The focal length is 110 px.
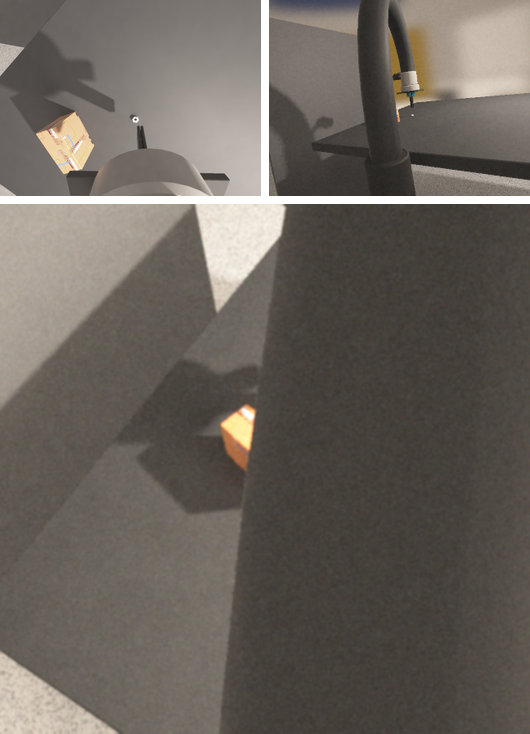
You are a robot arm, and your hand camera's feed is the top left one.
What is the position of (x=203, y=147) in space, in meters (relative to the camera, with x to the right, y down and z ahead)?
(0.142, 0.097, 0.209)

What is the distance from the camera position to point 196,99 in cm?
18.3

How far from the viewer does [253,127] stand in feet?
0.63

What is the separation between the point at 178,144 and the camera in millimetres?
209

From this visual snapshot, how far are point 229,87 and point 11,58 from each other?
4.989ft

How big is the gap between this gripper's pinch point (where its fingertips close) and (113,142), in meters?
0.08

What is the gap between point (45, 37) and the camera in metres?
0.17

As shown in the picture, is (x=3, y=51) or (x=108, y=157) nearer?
(x=108, y=157)

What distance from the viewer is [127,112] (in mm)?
194

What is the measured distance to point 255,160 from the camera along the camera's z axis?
0.697 feet

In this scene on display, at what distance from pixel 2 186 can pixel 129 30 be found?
99.65 inches

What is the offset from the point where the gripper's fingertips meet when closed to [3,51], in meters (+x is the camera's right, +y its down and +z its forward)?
(-1.158, -0.463, 0.797)

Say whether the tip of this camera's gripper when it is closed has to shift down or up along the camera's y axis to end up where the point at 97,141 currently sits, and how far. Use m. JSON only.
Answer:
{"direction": "down", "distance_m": 0.037}

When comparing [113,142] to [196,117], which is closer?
[196,117]

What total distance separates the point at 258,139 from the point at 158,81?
0.723ft

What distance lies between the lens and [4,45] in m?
0.94

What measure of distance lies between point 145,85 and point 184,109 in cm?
8.2

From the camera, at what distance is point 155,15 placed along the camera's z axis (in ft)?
0.50

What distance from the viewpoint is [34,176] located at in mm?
249

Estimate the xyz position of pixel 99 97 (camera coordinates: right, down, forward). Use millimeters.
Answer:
(-55, -1, 189)

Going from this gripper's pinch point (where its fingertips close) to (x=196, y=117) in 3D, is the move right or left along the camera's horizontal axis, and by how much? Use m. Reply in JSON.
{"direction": "right", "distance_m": 0.106}

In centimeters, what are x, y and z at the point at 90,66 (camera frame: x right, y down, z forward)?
(-6.5, -5.2, 17.4)

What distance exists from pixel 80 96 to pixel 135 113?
0.340 ft

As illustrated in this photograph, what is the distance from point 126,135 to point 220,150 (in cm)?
18.6
